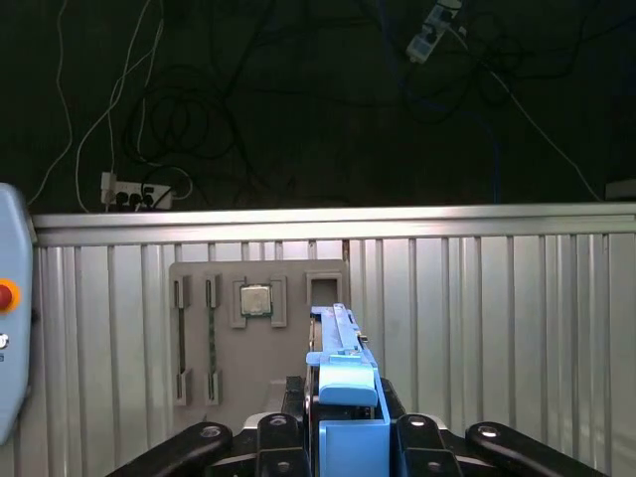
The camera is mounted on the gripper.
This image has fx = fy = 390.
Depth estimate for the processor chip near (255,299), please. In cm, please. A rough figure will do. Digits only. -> 45
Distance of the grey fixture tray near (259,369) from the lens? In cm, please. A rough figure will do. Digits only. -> 46
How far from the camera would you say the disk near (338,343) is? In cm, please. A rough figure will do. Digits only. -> 17
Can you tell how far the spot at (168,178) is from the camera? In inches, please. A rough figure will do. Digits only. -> 51
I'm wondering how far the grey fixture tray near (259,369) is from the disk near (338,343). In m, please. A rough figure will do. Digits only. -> 0.32
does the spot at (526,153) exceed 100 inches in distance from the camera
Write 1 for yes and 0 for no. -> 0
